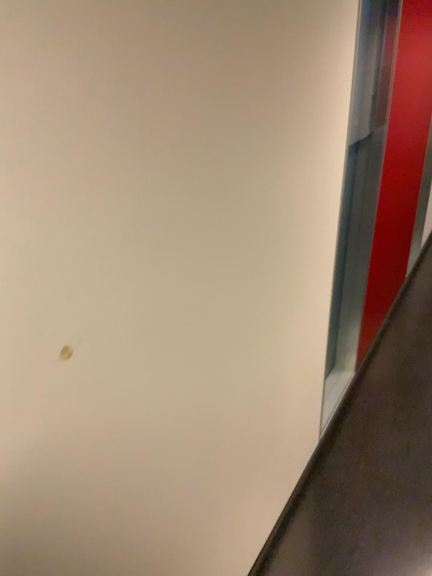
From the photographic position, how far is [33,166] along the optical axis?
0.44 metres

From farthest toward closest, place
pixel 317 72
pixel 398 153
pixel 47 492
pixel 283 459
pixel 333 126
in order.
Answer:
1. pixel 398 153
2. pixel 283 459
3. pixel 333 126
4. pixel 317 72
5. pixel 47 492

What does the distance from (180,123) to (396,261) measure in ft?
6.71

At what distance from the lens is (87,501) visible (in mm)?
618

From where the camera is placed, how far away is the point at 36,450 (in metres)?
0.52

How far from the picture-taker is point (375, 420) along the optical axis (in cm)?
196

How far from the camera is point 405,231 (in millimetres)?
2311

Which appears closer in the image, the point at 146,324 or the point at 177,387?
the point at 146,324

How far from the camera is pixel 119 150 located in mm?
541

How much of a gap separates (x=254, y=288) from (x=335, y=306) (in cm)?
88

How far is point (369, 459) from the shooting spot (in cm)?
177

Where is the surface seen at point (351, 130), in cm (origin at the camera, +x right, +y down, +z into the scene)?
(45, -50, 161)

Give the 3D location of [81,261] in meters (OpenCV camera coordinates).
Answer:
(-0.14, -0.02, 0.52)

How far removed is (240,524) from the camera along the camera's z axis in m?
1.17

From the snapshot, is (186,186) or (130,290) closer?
(130,290)

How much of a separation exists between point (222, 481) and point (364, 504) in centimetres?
81

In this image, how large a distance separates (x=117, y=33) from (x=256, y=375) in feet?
2.46

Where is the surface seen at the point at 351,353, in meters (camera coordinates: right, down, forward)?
(0.57, 0.30, 2.02)

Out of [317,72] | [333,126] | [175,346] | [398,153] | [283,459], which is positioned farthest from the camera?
[398,153]

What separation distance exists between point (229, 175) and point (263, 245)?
209 millimetres

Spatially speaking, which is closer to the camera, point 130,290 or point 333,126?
point 130,290

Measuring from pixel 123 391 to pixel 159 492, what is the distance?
24 centimetres

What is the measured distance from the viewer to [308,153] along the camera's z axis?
3.48 feet
